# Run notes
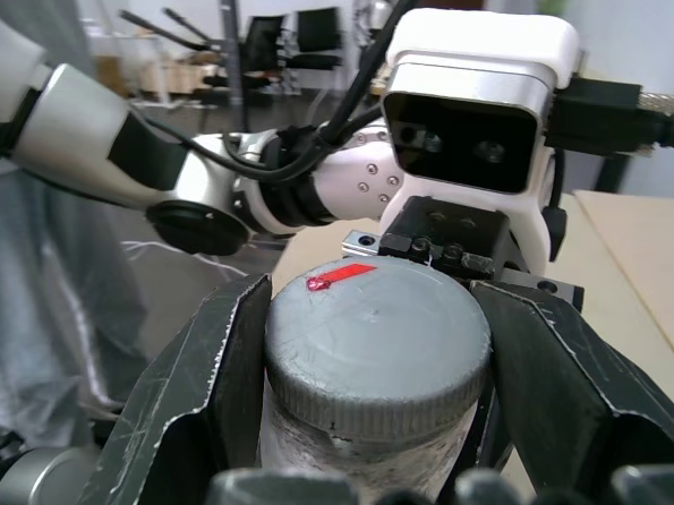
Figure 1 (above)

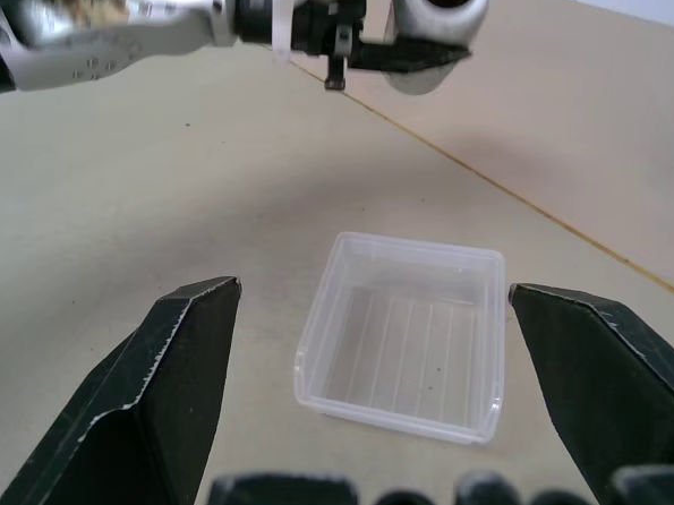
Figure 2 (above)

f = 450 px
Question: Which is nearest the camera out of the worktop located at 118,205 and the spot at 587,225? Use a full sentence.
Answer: The nearer to the camera, of the worktop located at 118,205 and the spot at 587,225, is the spot at 587,225.

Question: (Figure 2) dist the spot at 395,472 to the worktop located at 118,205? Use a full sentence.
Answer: The segment joining the spot at 395,472 and the worktop located at 118,205 has a length of 11.9 inches.

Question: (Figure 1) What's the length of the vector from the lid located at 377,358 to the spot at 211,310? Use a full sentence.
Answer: Taking depth into account, the lid located at 377,358 and the spot at 211,310 are 1.2 inches apart.

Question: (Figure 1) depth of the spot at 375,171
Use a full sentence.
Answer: The z-distance from the camera to the spot at 375,171 is 9.3 inches.

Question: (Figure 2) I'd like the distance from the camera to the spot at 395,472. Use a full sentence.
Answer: The depth of the spot at 395,472 is 8.9 inches.

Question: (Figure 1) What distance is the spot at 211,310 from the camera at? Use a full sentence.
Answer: The range from the camera to the spot at 211,310 is 3.1 inches.

